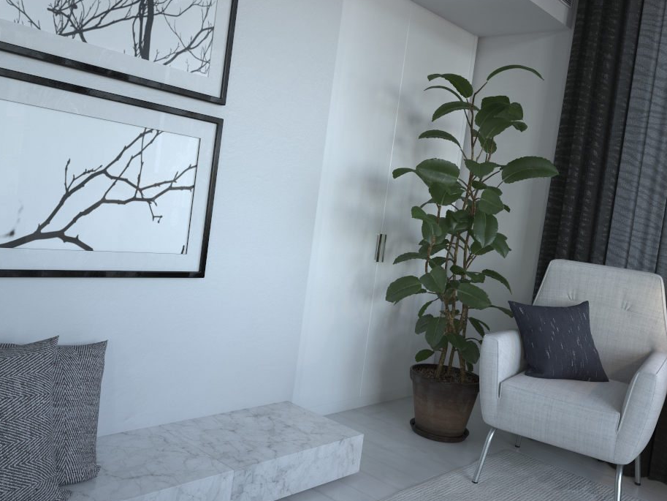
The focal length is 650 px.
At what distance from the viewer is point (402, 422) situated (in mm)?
2942

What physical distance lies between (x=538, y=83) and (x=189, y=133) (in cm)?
189

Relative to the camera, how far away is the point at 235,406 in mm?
2333

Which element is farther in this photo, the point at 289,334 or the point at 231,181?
the point at 289,334

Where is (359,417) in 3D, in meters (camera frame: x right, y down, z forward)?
(0.12, 0.75, 2.93)

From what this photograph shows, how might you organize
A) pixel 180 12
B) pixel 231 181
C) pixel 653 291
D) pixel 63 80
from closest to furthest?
pixel 63 80
pixel 180 12
pixel 231 181
pixel 653 291

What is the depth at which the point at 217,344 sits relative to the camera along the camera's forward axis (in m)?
2.23

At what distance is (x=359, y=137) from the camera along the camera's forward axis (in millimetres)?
2780

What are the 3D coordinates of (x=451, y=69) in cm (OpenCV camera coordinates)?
(59, -90, 322)

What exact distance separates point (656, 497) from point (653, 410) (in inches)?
23.5

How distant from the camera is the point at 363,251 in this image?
291cm

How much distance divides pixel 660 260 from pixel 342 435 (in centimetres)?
144

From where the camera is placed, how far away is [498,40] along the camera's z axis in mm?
3287

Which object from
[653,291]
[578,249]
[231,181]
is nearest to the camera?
[231,181]

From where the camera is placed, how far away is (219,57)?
6.69 ft

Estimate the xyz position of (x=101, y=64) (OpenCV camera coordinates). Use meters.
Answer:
(-0.64, -0.51, 1.75)

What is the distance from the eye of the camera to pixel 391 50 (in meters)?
2.86

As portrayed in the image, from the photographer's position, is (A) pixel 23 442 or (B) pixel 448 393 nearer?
(A) pixel 23 442

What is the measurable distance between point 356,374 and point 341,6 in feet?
5.25

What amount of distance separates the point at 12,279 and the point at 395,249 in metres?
1.81

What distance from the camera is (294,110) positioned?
234 centimetres

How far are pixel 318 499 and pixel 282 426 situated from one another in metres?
0.27
